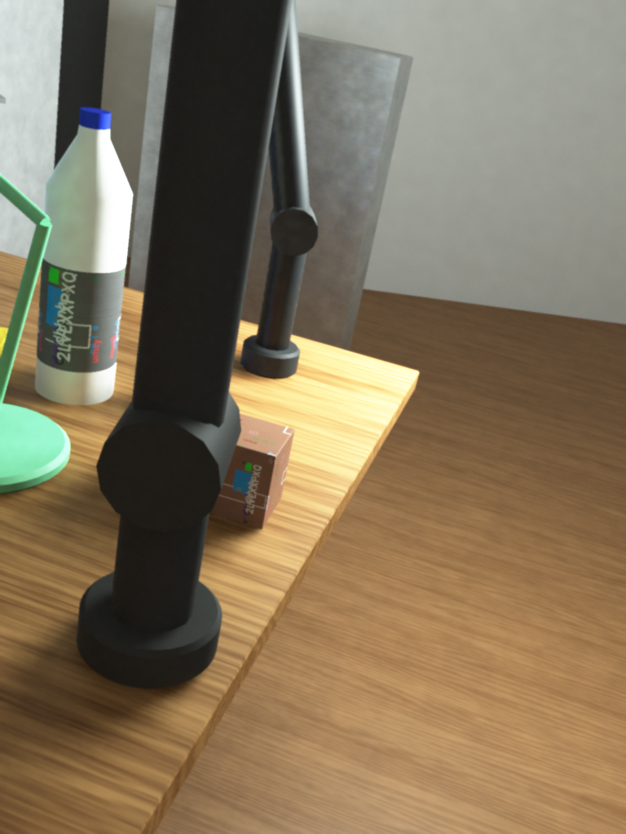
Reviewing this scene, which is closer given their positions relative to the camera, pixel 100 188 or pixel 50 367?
pixel 100 188

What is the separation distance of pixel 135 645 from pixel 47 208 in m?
0.502

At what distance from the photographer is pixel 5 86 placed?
89.01 inches

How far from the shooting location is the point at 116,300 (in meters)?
0.961

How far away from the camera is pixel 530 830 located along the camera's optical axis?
133.1 centimetres

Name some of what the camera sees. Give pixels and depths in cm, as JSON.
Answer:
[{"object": "bottle", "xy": [83, 268], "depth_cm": 91.7}]

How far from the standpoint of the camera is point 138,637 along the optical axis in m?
0.613

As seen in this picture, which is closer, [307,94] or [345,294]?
[307,94]

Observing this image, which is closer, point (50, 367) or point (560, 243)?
point (50, 367)

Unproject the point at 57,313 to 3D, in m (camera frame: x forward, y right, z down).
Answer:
(0.940, -0.272, -0.110)

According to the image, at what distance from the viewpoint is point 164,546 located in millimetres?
589

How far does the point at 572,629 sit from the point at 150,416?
1.488 metres

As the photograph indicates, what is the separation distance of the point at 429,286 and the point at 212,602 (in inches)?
127.73

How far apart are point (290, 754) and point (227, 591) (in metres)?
0.749

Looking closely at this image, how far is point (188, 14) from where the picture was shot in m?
0.458

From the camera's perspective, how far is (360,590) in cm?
180.1

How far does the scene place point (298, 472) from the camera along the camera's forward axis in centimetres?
94.0

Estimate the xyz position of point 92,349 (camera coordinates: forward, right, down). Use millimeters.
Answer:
(962, -240, -73)
